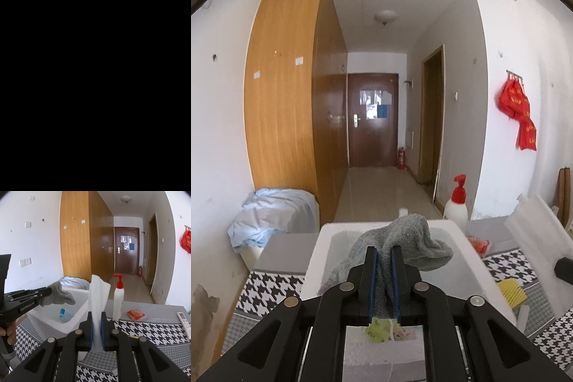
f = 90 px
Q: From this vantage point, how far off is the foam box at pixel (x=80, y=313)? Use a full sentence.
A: From where the picture was taken, the foam box at pixel (x=80, y=313) is about 19.0 cm away.
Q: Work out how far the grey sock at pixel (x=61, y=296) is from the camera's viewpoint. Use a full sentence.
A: The grey sock at pixel (x=61, y=296) has a depth from the camera of 21.0 cm.
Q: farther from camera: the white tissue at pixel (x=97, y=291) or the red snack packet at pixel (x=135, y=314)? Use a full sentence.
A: Of the white tissue at pixel (x=97, y=291) and the red snack packet at pixel (x=135, y=314), the more remote from the camera is the red snack packet.
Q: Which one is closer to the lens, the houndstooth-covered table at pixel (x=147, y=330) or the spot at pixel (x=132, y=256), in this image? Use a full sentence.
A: Between the houndstooth-covered table at pixel (x=147, y=330) and the spot at pixel (x=132, y=256), the one that comes first in depth is the houndstooth-covered table at pixel (x=147, y=330).
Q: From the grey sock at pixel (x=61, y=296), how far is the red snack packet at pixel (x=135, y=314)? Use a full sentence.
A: Measured in 3D, the distance from the grey sock at pixel (x=61, y=296) to the red snack packet at pixel (x=135, y=314) is 32.0 cm.
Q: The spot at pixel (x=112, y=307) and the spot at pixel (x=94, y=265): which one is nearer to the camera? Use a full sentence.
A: Of the spot at pixel (x=112, y=307) and the spot at pixel (x=94, y=265), the one in front from the camera's view is the spot at pixel (x=112, y=307).
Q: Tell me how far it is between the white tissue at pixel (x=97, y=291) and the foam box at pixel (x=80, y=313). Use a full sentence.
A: A string stretched from the white tissue at pixel (x=97, y=291) to the foam box at pixel (x=80, y=313) would measure 9.3 cm.
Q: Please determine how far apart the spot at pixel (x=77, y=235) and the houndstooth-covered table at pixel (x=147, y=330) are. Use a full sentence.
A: Measured point to point, the spot at pixel (x=77, y=235) and the houndstooth-covered table at pixel (x=147, y=330) are 149.8 cm apart.
